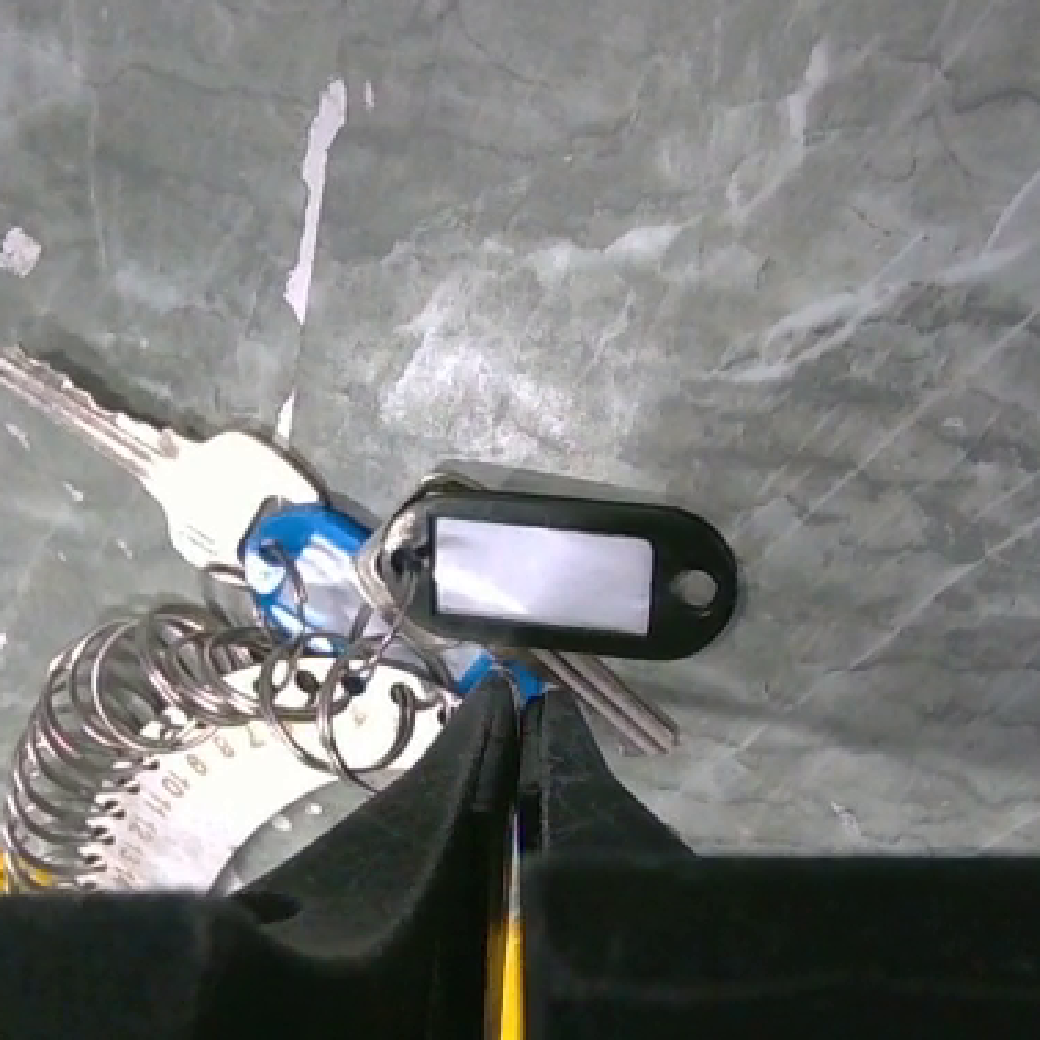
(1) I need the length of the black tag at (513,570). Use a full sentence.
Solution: The maximum extent of the black tag at (513,570) is roughly 1.9 inches.
